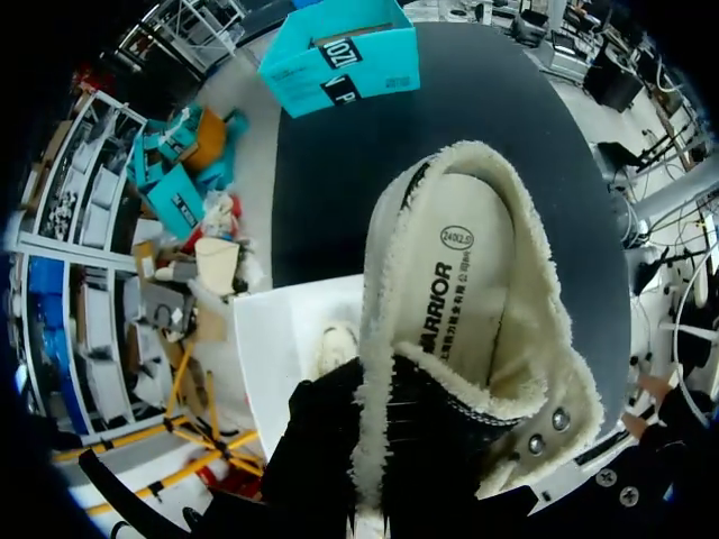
Say the depth of point x=196, y=280. No need to be exact. Reply in plain English.

It's 1112 mm away.

need distance point x=243, y=171 to point x=196, y=280
No need to be exact. Reply in plain English.

About 731 mm.

Quick one: depth of point x=318, y=140? No need to be exact. Reply in plain English.

Maybe 404 mm.

What's the z-distance of point x=538, y=122 from the camera? No need to be exact. Reply in plain English.

Maybe 321 mm.

Estimate the true distance between point x=318, y=140 and point x=321, y=152. No need to be exact. Reply in plain English.

I get 32 mm.

I'm wondering how far point x=538, y=122 is from point x=311, y=327. No need to be exact. Reply in plain English.

My estimate is 607 mm.

From the camera's point of view, is point x=165, y=259 more than 2000 mm away?

no

Report the depth value at point x=243, y=171. No need to be exact. Reply in plain English.

Approximately 1255 mm.

